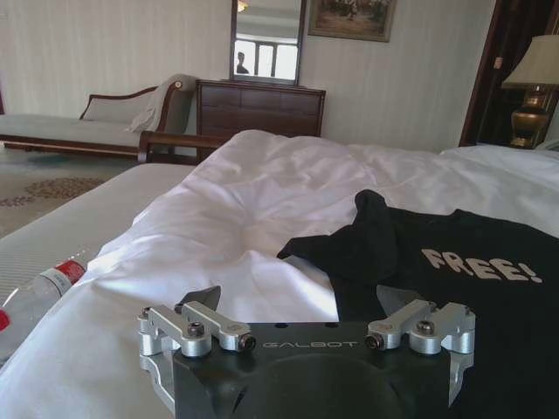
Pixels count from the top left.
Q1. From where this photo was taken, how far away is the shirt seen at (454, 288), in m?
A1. Estimated at 0.442 m.

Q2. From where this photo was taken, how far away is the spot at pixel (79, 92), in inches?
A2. About 138.0 in from the camera.

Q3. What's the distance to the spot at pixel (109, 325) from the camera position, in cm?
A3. Roughly 26.8 cm from the viewpoint.

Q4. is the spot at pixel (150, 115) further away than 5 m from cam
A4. no

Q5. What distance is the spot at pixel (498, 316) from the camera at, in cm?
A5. Looks like 38.9 cm.

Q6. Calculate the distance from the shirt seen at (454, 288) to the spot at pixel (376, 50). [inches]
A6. ~137.5 in

